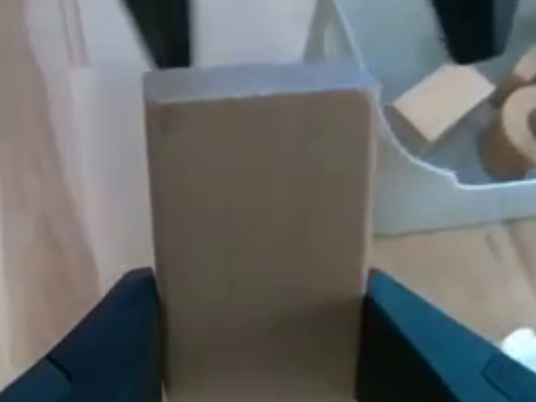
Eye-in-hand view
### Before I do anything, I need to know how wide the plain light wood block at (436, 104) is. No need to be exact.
3 centimetres

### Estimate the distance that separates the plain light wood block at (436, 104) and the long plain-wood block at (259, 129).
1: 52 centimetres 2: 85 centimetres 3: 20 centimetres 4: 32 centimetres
4

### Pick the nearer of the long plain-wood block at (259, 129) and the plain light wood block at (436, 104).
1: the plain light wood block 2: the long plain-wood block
2

